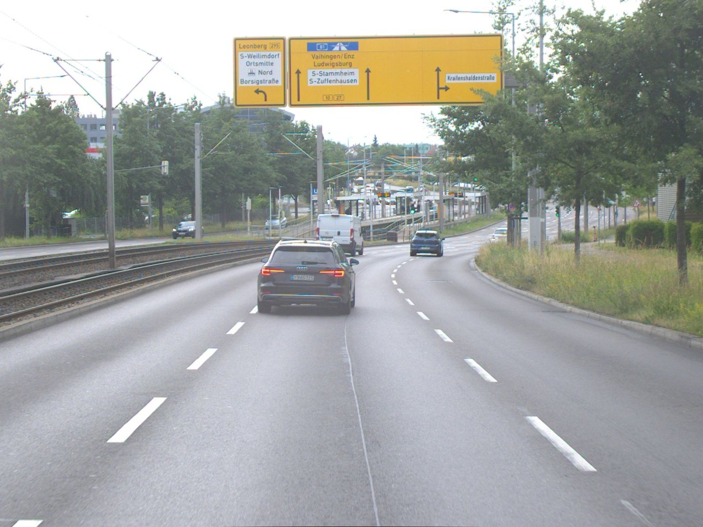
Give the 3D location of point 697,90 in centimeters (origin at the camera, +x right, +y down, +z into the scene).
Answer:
(609, -303, 2655)

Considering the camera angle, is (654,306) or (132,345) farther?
(654,306)

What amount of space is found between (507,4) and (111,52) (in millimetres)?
27669

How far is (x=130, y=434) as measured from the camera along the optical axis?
11449 millimetres

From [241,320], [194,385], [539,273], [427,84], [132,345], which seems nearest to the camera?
[194,385]

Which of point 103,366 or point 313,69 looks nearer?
point 103,366

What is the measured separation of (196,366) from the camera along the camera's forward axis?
1739 centimetres

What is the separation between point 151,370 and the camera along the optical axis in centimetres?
1668

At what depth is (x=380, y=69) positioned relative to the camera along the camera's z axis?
183 ft

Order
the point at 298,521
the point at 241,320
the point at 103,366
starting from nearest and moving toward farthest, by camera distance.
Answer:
the point at 298,521
the point at 103,366
the point at 241,320

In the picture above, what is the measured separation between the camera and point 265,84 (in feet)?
184

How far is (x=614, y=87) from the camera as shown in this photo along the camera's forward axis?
27378mm

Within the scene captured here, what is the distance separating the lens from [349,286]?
27.5m

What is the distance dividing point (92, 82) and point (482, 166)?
27.8m

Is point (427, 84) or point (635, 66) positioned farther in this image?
point (427, 84)

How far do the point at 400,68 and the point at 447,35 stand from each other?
6.95 feet

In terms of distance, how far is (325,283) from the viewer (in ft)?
90.0

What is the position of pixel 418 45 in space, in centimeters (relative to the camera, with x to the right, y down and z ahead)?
(246, -802, 5568)

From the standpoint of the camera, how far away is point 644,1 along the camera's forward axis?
26.7 meters

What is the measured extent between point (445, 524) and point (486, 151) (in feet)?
222

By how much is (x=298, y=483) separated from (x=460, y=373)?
760 cm

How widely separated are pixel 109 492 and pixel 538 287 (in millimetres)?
31826

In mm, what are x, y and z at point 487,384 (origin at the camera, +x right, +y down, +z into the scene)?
(1404, 1231, 15510)
